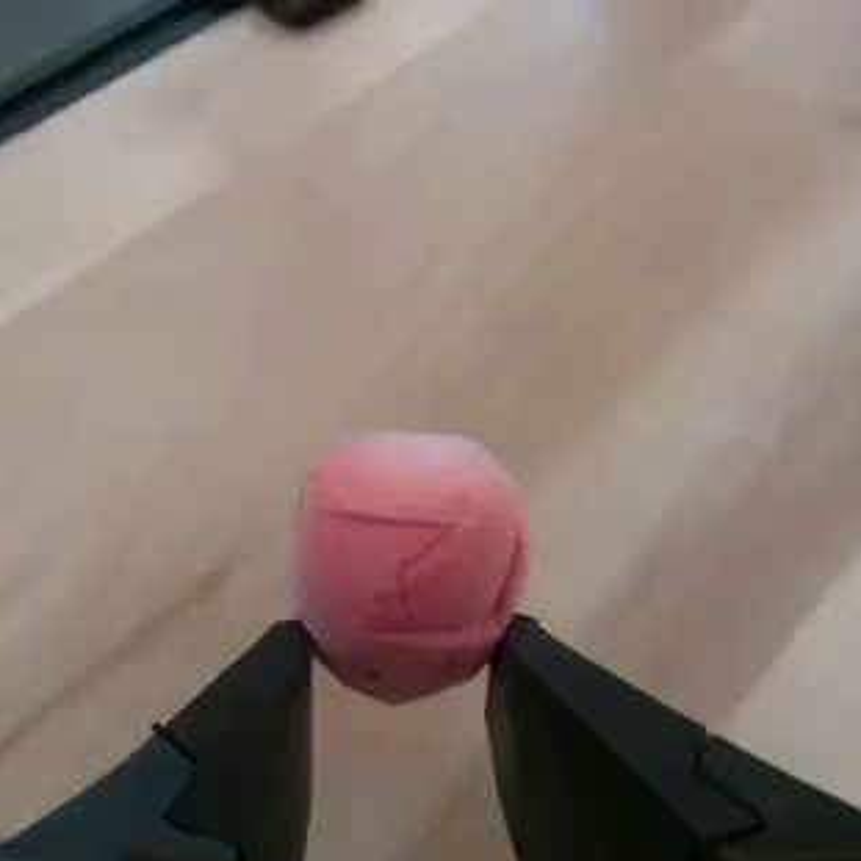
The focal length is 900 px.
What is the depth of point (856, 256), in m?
0.175
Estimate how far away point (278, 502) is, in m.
0.149
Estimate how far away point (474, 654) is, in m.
0.098
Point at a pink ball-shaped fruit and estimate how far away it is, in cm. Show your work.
Pixel: (411, 563)
Edge pixels: (412, 433), (412, 699)
Span in pixels = 699 - 433 = 266 px
Real span ≈ 2.9 cm
Depth = focal length * real span / span in pixels = 900 * 2.9 / 266 = 9.8 cm
